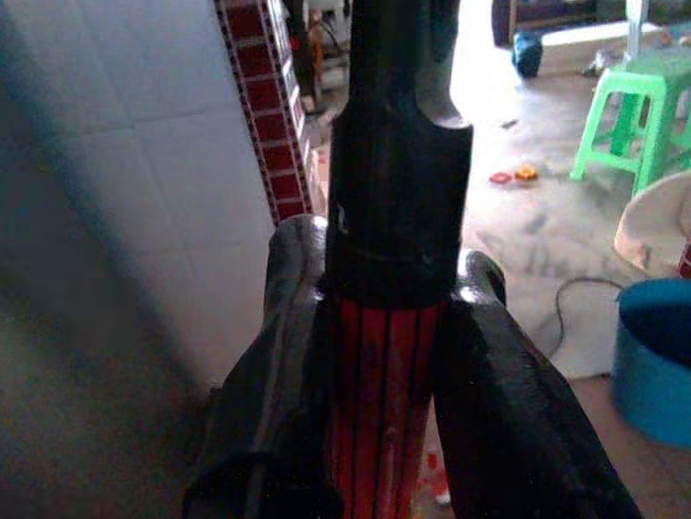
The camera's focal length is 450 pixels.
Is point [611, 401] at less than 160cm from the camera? yes
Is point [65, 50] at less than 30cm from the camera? no
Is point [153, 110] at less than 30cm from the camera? no
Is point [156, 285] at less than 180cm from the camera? yes
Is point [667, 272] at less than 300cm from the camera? yes
